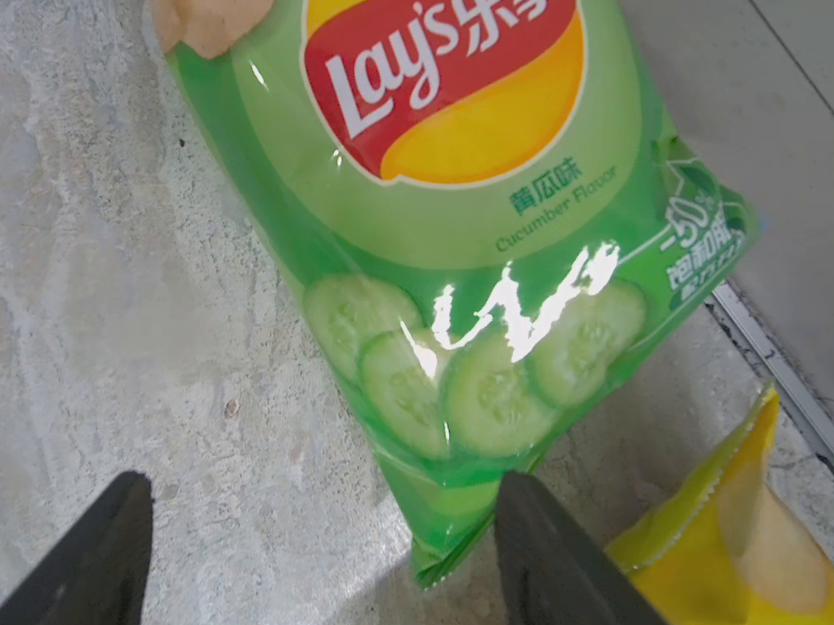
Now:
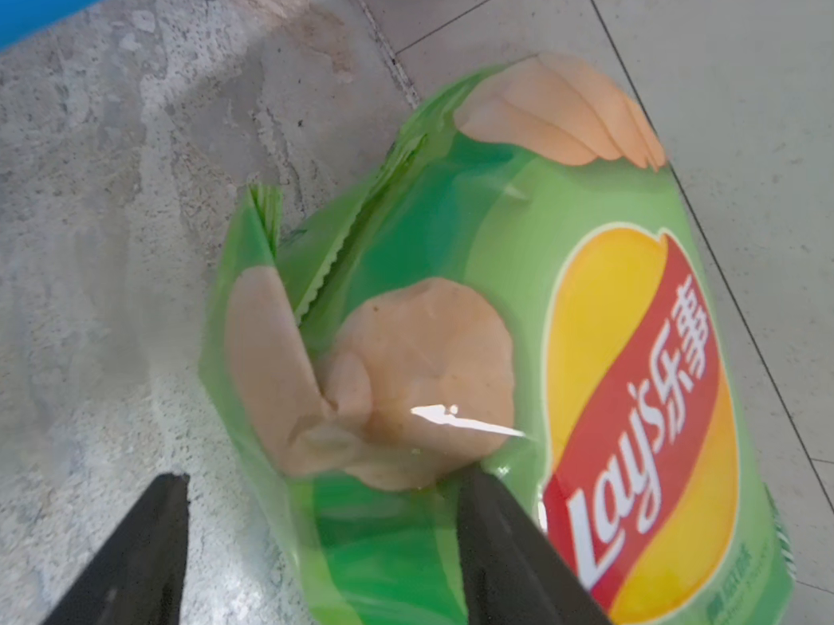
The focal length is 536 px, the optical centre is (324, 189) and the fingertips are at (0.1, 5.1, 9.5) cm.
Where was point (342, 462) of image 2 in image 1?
[177, 34]
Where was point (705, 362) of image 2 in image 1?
[545, 7]
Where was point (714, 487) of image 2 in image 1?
[528, 106]
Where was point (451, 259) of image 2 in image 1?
out of view
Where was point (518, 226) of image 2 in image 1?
out of view
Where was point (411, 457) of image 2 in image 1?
[210, 25]
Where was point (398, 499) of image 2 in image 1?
[212, 57]
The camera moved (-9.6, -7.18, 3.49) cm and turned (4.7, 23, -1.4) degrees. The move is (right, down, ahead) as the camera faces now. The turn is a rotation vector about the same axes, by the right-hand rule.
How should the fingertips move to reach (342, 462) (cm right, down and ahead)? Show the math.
Same point in image 1: (177, 34)
Lens distortion: small
Corrected for the turn = (177, 34) rotated by (-4.7, -23, 1.4) degrees = (-88, 45)
Shift in x = -88 - 342 = -430 px
Pixels from centre = -88 - 324 = -412 px
Depth = (focal length * move right - pixels from centre * move ahead) / shift = (536 * (-9.6) - (-412) * 3.49) / (-430) = (-5145.6 - (-1437.88)) / (-430) = -3707.72 / (-430) = 8.6 cm
Right of the camera ≈ 0.3 cm
Down from the camera ≈ 4.1 cm
Offset = (right, down, depth) - fingertips = (0.3, 4.1, 8.6) - (0.1, 5.1, 9.5) = (0.2, -1.0, -0.9) cm
Between the fingers? maybe
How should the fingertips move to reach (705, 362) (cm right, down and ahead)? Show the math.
Same point in image 1: (545, 7)
Lens distortion: small
Corrected for the turn = (545, 7) rotated by (-4.7, -23, 1.4) degrees = (320, 69)
Shift in x = 320 - 705 = -385 px
Pixels from centre = 320 - 324 = -4 px
Depth = (focal length * move right - pixels from centre * move ahead) / shift = (536 * (-9.6) - (-4) * 3.49) / (-385) = (-5145.6 - (-13.96)) / (-385) = -5131.64 / (-385) = 13.3 cm
Right of the camera ≈ 9.5 cm
Down from the camera ≈ 4.0 cm
Offset = (right, down, depth) - fingertips = (9.5, 4.0, 13.3) - (0.1, 5.1, 9.5) = (9.4, -1.1, 3.8) cm
Between the fingers? no
